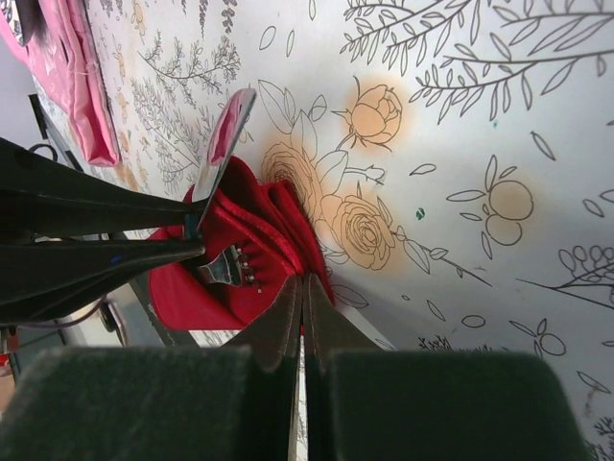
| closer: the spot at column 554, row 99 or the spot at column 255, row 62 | The spot at column 554, row 99 |
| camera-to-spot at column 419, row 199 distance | 4.2 inches |
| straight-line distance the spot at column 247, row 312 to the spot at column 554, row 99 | 6.4 inches |
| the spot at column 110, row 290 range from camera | 7.2 inches |
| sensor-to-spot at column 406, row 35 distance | 3.7 inches |
